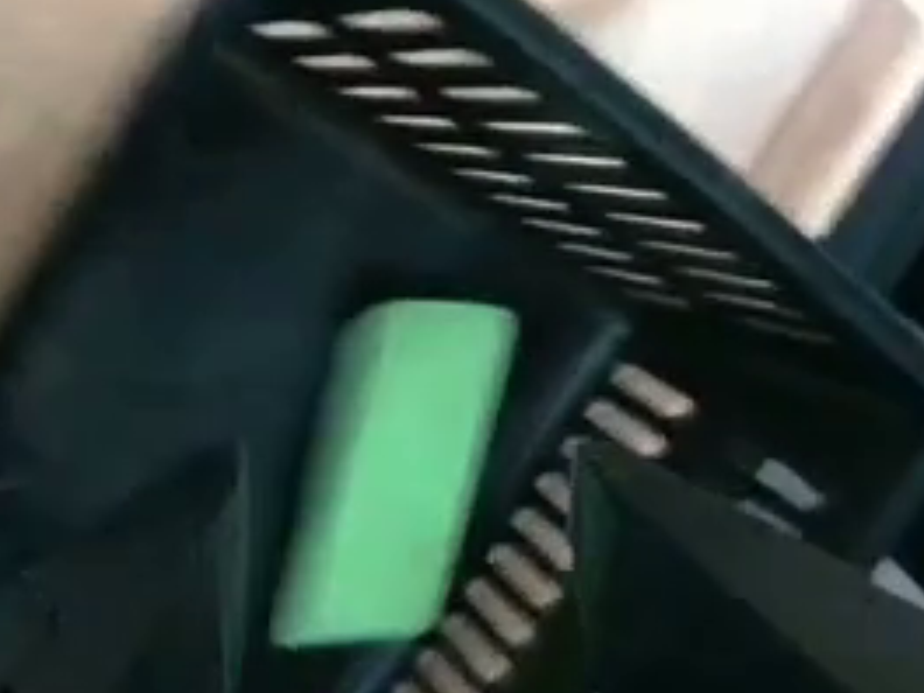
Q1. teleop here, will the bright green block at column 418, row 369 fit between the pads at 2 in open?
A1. yes

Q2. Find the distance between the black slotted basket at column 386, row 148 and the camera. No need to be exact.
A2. 6 in

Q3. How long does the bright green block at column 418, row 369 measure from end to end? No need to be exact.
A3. 2 in

